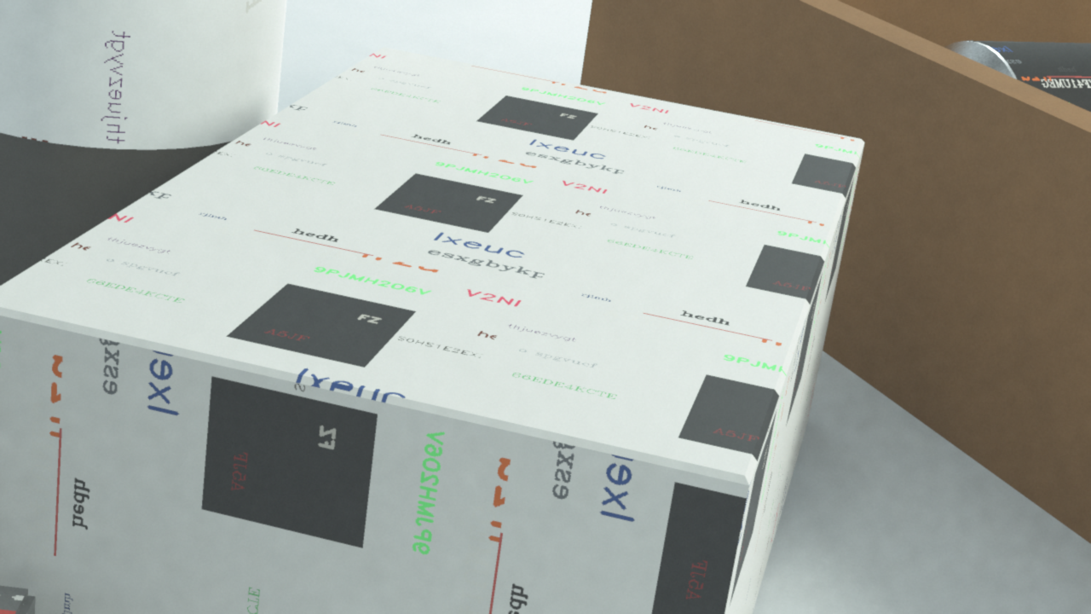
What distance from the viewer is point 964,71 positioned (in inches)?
15.68

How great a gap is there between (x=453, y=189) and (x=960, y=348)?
13.6 centimetres

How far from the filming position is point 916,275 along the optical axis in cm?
41.2

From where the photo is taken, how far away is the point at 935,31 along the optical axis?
1.904 ft

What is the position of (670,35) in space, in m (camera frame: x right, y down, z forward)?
(0.033, -0.072, 0.500)

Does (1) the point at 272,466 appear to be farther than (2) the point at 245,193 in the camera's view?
No

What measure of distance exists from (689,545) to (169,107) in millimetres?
195

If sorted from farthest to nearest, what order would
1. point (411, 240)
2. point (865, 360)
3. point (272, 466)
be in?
point (865, 360) → point (411, 240) → point (272, 466)

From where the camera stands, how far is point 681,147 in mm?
359

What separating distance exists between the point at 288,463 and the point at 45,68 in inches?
6.58

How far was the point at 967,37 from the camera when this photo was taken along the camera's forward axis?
1.925 feet

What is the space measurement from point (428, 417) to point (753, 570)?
79 millimetres

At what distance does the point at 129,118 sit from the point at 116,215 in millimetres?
107

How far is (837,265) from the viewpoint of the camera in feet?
1.240

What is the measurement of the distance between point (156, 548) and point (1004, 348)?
0.660ft

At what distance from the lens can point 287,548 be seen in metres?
0.246

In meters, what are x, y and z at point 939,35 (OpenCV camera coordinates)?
(0.121, -0.083, 0.582)

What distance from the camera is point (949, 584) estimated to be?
344 millimetres

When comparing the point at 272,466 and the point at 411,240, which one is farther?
the point at 411,240

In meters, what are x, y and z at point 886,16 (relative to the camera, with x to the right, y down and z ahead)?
(0.103, -0.087, 0.570)

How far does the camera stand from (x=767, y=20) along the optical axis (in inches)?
18.06

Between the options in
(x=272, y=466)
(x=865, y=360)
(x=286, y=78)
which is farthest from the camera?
(x=286, y=78)

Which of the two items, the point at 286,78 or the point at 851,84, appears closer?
the point at 851,84
